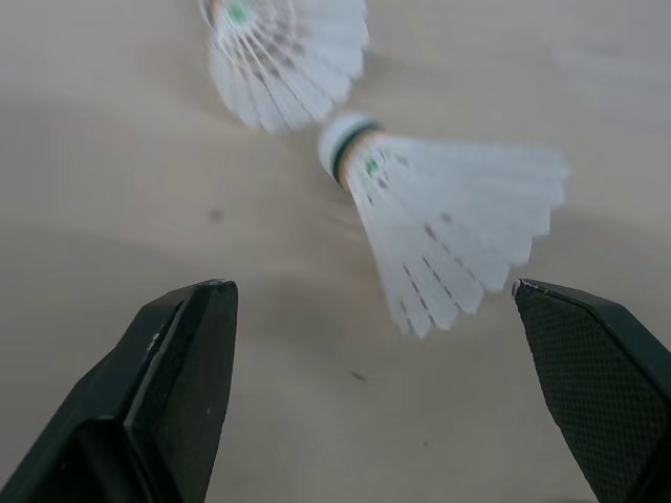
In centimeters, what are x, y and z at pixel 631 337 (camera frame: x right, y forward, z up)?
(4.8, 6.6, -1.4)

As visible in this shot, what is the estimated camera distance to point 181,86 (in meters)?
0.154

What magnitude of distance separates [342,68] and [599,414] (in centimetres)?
14.3

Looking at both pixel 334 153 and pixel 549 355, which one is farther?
pixel 334 153

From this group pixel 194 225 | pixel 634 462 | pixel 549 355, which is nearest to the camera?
pixel 634 462

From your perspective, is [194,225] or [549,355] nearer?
[549,355]

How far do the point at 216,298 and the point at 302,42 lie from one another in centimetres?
12.5

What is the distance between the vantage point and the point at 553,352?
8.5 centimetres

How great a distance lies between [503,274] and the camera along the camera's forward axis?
11.5 cm

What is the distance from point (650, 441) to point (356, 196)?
0.092m

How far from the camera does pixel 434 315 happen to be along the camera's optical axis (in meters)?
0.111

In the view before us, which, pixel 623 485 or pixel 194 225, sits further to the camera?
pixel 194 225

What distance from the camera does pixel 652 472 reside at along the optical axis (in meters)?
0.061

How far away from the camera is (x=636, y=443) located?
62 millimetres

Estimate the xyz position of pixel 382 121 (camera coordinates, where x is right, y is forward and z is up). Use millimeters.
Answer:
(16, 154, 50)

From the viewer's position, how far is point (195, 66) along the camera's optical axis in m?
0.160

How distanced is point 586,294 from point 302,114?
114 millimetres

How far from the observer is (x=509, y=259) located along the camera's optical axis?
117mm

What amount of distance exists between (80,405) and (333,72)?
14.4cm

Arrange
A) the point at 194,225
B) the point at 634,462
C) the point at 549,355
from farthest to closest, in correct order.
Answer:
the point at 194,225, the point at 549,355, the point at 634,462

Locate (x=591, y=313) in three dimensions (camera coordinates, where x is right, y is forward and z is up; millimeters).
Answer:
(46, 73, -11)

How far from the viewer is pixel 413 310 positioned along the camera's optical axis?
112 millimetres

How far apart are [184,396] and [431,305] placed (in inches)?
2.75
